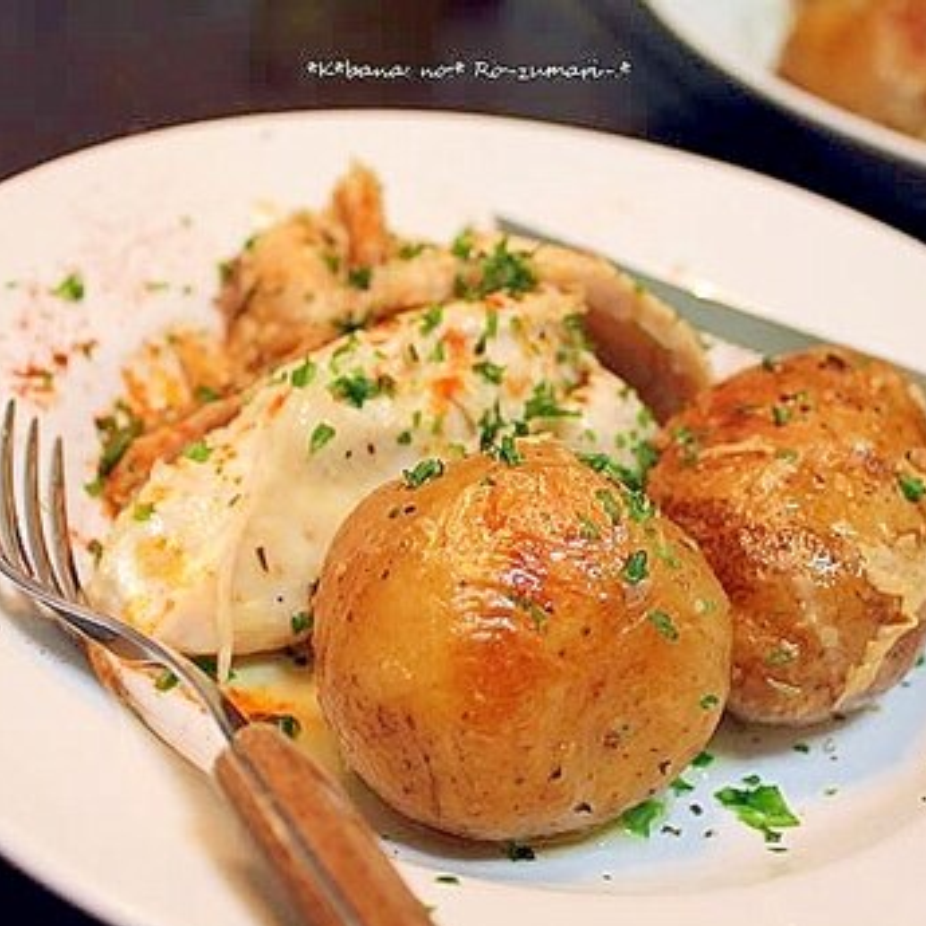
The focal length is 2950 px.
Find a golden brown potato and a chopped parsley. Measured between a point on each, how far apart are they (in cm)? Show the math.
Golden brown potato: pixel (519, 645), depth ≈ 41.8 cm
Chopped parsley: pixel (758, 809), depth ≈ 46.7 cm
Difference across the image ≈ 4.6 cm
Depth difference = 46.7 − 41.8 = 4.9 cm
Total distance = √(difference across the image² + depth difference²) = √(4.6² + 4.9²) = 6.7 cm
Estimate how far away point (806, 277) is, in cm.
58.1
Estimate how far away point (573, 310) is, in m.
0.51
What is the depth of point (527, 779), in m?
0.42
